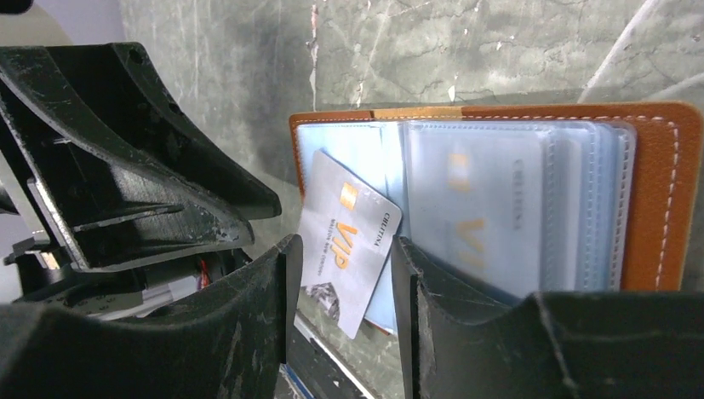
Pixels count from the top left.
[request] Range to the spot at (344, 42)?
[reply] approximately 160 mm
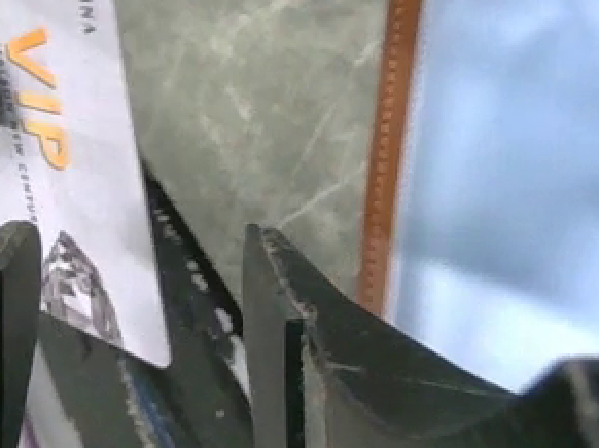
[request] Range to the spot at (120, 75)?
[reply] approximately 137 mm
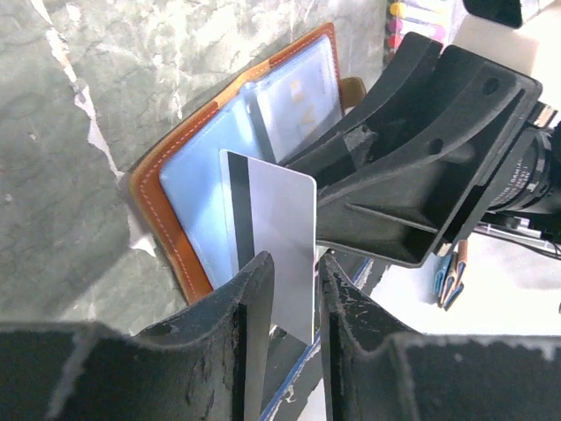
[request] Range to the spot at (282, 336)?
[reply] approximately 275 mm
